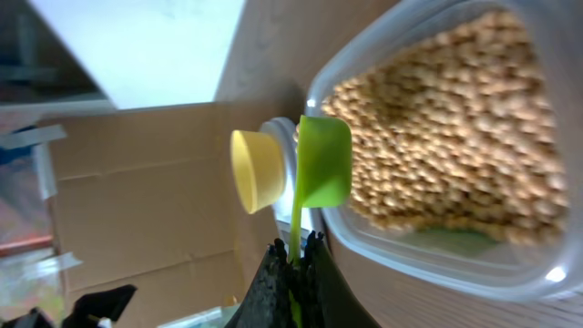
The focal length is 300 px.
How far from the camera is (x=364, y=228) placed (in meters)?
0.187

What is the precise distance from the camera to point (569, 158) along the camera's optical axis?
0.315 ft

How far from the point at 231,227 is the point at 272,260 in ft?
3.749

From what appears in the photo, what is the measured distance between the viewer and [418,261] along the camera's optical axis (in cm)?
13.5

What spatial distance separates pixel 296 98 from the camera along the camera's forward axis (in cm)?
41.1

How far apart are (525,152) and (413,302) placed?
18.6cm

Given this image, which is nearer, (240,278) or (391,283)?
(391,283)

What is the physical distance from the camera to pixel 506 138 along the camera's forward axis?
116 mm

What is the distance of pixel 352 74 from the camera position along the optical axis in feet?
0.569

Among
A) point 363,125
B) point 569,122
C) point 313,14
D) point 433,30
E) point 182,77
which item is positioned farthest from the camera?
point 182,77

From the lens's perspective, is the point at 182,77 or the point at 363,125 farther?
the point at 182,77

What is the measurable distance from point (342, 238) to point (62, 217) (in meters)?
1.153

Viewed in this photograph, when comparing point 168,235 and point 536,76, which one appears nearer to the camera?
point 536,76

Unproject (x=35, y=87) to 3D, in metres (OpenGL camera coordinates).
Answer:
(-0.885, 0.264, -1.024)

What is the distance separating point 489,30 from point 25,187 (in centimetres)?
130.4

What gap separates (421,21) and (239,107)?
66.0 centimetres

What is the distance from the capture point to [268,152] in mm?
379

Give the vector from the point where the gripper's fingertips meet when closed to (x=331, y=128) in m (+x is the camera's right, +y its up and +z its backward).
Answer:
(0.018, 0.049, -0.026)

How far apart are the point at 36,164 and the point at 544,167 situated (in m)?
1.303

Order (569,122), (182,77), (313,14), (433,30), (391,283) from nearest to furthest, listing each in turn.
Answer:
(569,122) < (433,30) < (391,283) < (313,14) < (182,77)

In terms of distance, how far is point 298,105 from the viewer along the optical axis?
0.408m

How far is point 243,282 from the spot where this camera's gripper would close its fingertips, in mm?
1182

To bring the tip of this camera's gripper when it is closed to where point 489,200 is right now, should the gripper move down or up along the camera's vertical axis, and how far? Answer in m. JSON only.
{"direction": "up", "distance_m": 0.018}

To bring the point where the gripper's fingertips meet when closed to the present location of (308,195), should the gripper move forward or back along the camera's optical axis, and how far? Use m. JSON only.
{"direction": "forward", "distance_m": 0.020}

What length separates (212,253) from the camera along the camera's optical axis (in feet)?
3.776

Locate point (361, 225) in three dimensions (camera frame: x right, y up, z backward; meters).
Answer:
(0.047, -0.041, -0.191)

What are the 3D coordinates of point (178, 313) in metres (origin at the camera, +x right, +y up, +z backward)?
(-0.412, -0.565, -1.094)
